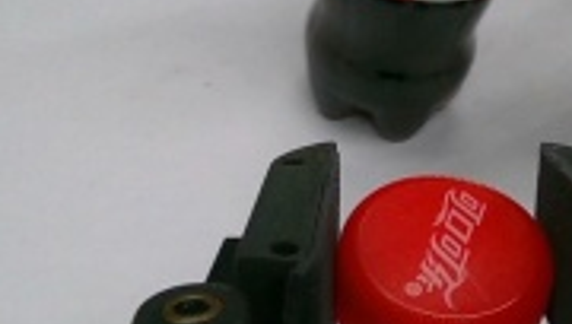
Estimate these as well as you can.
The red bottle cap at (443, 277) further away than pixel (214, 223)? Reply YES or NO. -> NO
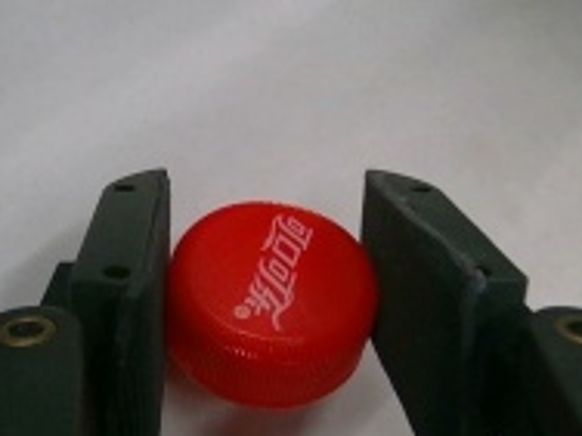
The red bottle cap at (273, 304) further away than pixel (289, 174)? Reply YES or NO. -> NO
